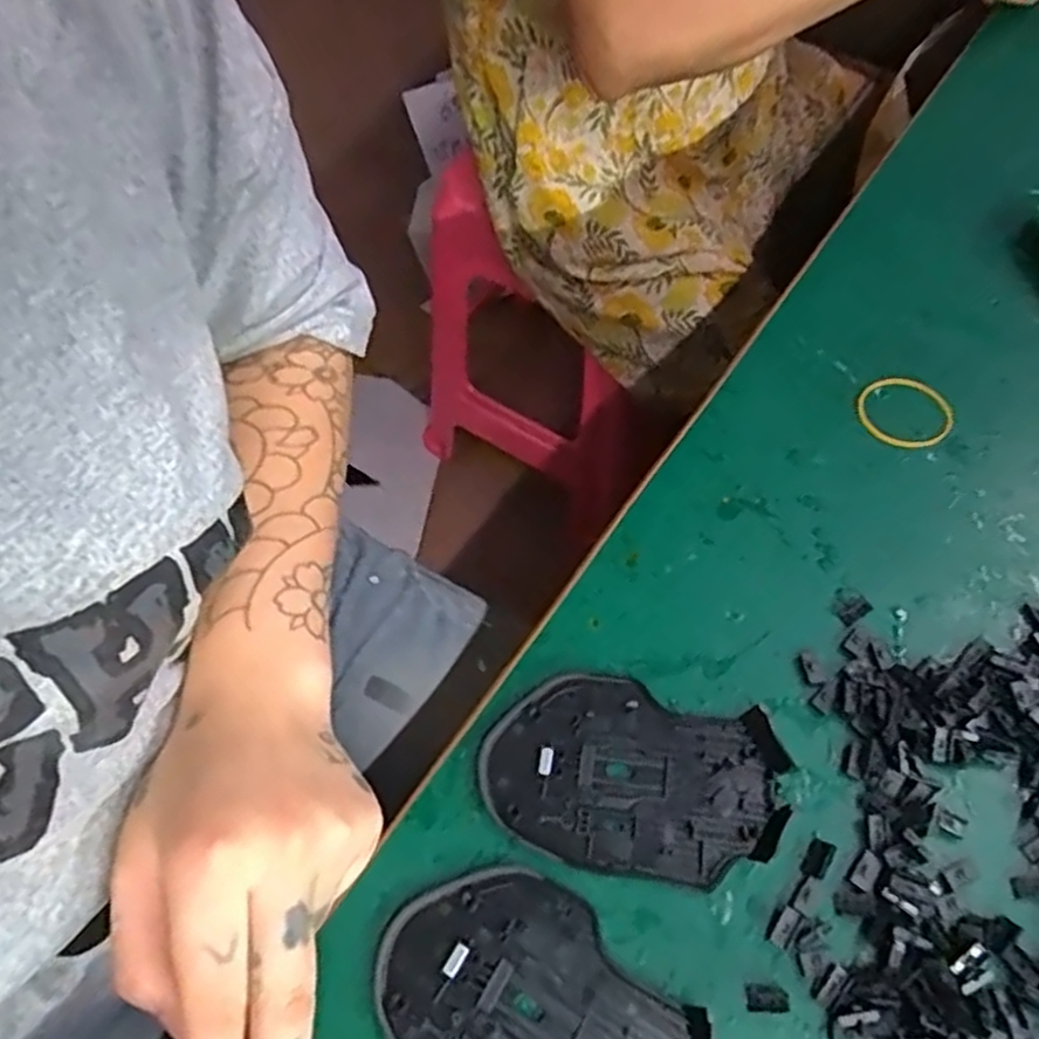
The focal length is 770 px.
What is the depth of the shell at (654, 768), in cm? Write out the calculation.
Edges: (482, 744), (789, 816)
True size ≈ 12.2 cm
Size in pixels = √((789 - 482)² + (816 - 744)²) = 315 px
Depth = focal length × true size / size in pixels = 770 × 12.2 / 315 = 29.8 cm
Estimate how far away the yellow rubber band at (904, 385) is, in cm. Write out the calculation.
Edges: (855, 412), (954, 412)
True size ≈ 5.1 cm
Size in pixels = 954 - 855 = 99 px
Depth = focal length × true size / size in pixels = 770 × 5.1 / 99 = 39.7 cm
